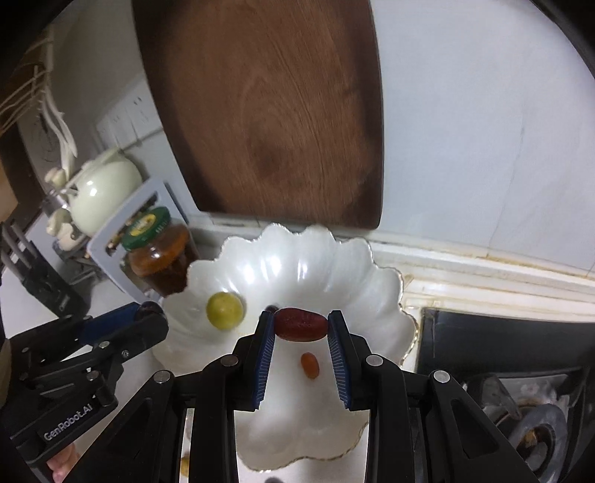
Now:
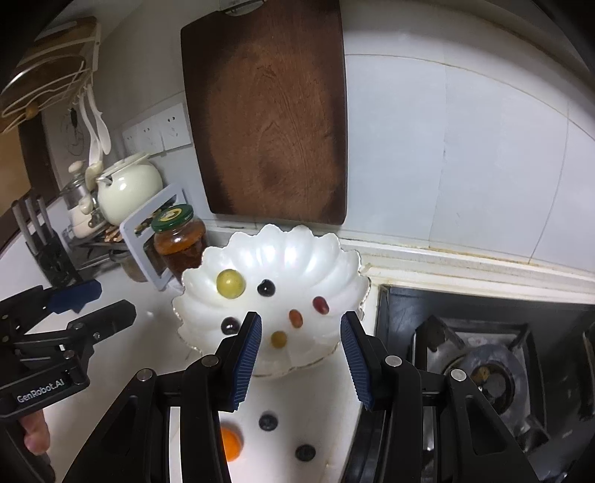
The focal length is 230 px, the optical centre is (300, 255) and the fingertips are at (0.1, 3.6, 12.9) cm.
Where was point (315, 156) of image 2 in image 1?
[332, 126]
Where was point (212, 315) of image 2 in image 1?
[204, 351]
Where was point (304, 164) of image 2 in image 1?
[314, 138]
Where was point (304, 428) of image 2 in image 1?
out of view
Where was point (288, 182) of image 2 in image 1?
[294, 168]
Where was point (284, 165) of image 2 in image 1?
[284, 142]
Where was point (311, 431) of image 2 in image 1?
out of view
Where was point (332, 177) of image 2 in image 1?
[360, 158]
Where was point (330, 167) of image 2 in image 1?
[357, 143]
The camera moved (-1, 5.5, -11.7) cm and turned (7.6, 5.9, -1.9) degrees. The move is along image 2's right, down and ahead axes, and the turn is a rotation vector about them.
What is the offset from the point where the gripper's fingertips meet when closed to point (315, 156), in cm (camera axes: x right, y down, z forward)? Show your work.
In image 1: (332, 126)
Lens distortion: too large to triangulate
Estimated depth ~ 30.6 cm
Right of the camera ~ 2.1 cm
Down from the camera ~ -14.1 cm
Offset = (right, down, depth) - fingertips = (2.1, -14.1, 30.6) - (0.1, 3.6, 12.9) = (2.0, -17.7, 17.7) cm
Is that point where the fingertips would close? no
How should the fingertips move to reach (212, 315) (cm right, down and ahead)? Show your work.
In image 1: (204, 351)
Lens distortion: too large to triangulate
Estimated depth ~ 33.9 cm
Right of the camera ~ -14.1 cm
Down from the camera ~ 9.6 cm
Offset = (right, down, depth) - fingertips = (-14.1, 9.6, 33.9) - (0.1, 3.6, 12.9) = (-14.2, 6.0, 21.0) cm
Is that point where the fingertips would close? no
